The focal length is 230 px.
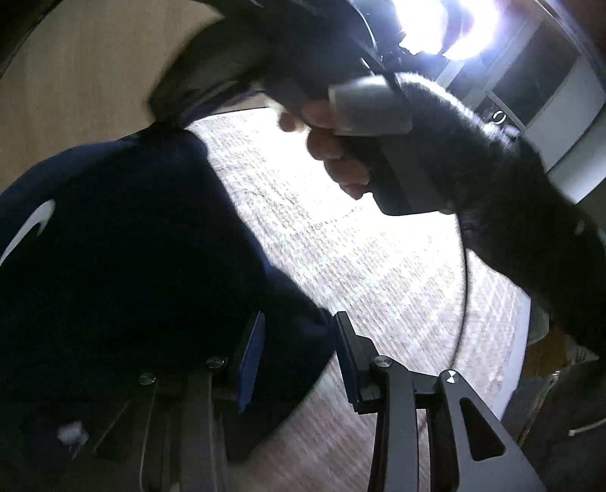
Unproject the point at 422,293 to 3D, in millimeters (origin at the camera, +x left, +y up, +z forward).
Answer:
(-129, -42, 221)

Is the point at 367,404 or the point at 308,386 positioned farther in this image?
the point at 308,386

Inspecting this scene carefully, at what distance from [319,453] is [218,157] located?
0.279m

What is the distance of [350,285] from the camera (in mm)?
196

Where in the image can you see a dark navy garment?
(125, 246)

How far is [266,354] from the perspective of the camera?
136 mm

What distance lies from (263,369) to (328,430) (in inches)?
2.83

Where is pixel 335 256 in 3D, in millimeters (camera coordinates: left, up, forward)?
(-30, -2, 204)

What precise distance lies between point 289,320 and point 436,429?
0.389 feet

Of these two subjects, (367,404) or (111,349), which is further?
(111,349)

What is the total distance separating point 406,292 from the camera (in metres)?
0.213

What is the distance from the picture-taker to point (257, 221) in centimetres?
19.5

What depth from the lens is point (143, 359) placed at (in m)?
0.092

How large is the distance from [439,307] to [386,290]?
78mm

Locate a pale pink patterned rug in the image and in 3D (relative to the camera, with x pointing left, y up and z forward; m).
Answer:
(341, 235), at (-0.038, 0.018, 0.218)

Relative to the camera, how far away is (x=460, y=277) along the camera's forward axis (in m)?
0.260

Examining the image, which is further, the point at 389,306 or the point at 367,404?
the point at 389,306

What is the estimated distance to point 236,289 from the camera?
0.138 meters

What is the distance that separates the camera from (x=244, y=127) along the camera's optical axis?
25.1cm

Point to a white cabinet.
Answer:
[568, 125]
